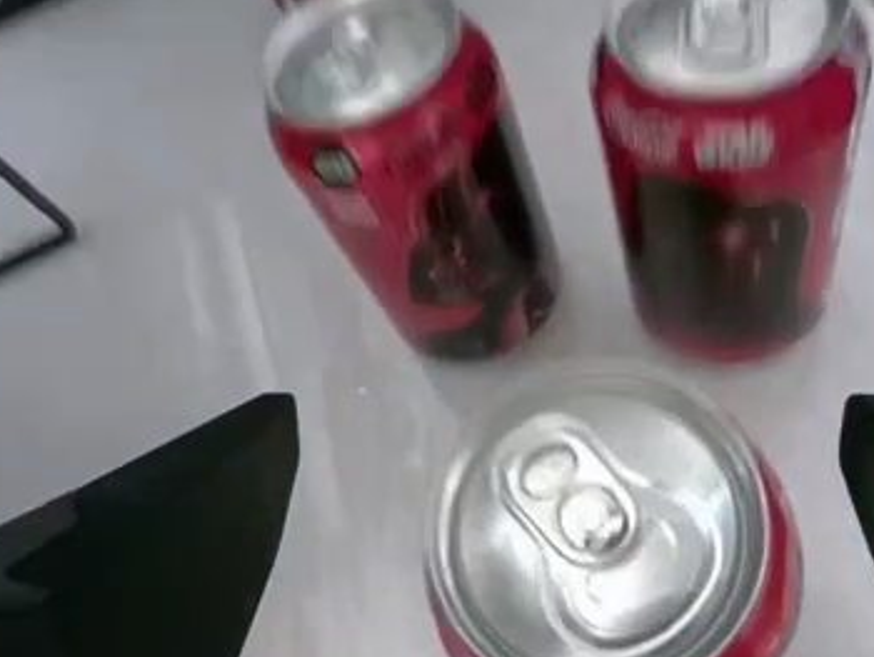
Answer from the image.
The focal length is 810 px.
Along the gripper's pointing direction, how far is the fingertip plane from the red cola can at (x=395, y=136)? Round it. 10 cm.
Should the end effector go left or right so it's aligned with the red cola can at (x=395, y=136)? Left, I think.
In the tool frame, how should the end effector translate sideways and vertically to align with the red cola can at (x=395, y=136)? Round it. Move 3 cm left and 2 cm up.
